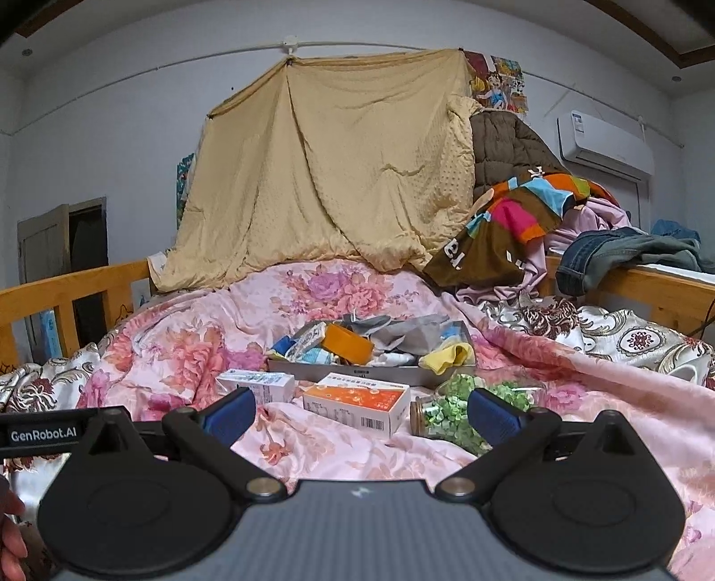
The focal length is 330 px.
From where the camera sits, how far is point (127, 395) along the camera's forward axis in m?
0.316

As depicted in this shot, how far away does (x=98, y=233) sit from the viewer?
4.451ft

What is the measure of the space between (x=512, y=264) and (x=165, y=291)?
0.964 meters

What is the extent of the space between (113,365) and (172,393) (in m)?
0.107

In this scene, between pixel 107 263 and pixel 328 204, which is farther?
pixel 107 263

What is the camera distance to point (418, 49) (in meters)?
1.341

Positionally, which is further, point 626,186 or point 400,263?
point 626,186

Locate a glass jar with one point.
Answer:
[452,420]

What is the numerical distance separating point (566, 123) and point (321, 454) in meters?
2.005

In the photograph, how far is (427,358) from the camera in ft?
1.581

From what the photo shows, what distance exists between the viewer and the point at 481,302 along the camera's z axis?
0.834 metres

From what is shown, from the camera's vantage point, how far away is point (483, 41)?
1.345 meters

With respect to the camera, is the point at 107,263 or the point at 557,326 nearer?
the point at 557,326

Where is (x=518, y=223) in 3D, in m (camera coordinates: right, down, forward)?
(0.405, -0.224, 0.770)

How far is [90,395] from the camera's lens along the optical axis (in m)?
0.311

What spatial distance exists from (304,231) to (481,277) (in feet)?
2.008

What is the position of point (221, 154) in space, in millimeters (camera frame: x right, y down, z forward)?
(-636, -702, 1282)

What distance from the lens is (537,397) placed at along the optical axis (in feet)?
1.149
